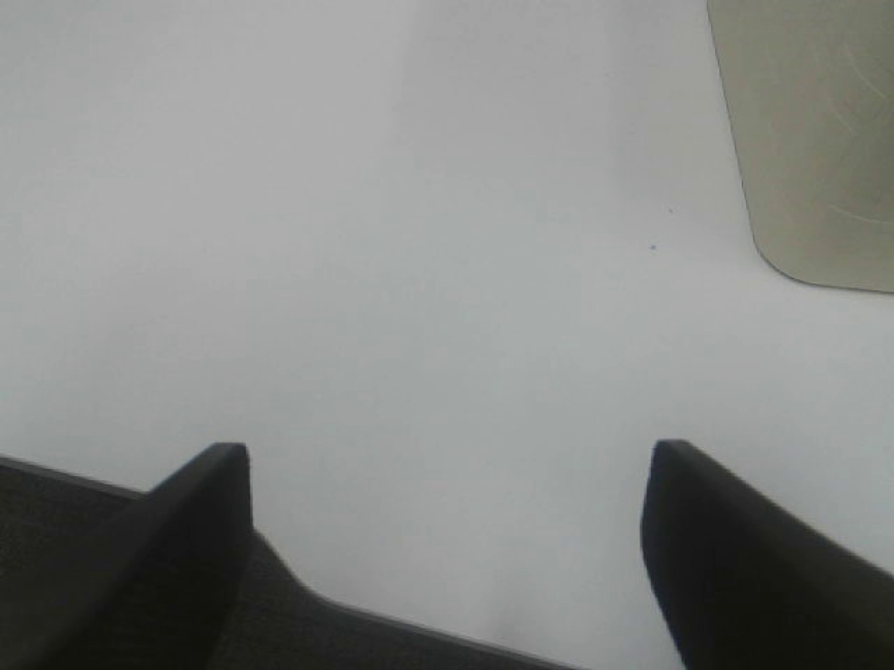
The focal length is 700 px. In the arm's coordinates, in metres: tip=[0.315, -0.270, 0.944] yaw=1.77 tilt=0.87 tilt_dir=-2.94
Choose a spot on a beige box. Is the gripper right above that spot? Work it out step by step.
Beige box: at (817, 140)
Spot straight below the gripper: (439, 616)
Error right in the picture ≈ 0.193 m
Error up in the picture ≈ 0.217 m
Picture right, in the arm's axes = (cos(yaw), sin(yaw)) = (cos(1.77), sin(1.77)) = (-0.198, 0.980)
Picture up, in the arm's axes = (-sin(yaw), cos(yaw)) = (-0.980, -0.198)
Move = error right × picture right + error up × picture up = 0.193 × (-0.198, 0.980) + 0.217 × (-0.980, -0.198) = (-0.251, 0.146) m
Target = tip + move = (0.315, -0.270) + (-0.251, 0.146) = (0.064, -0.124) m
Distance to move = √((-0.251)² + 0.146²) = 0.290 m
Lined up (within 0.02 m)? 0.290 ≥ 0.02, so no
